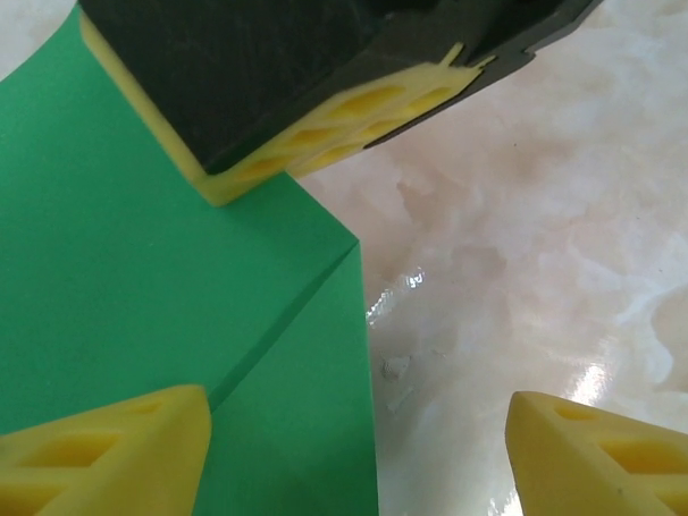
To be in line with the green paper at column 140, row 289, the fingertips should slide 4.9 centimeters to the left.
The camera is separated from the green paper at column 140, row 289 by 9.9 centimeters.
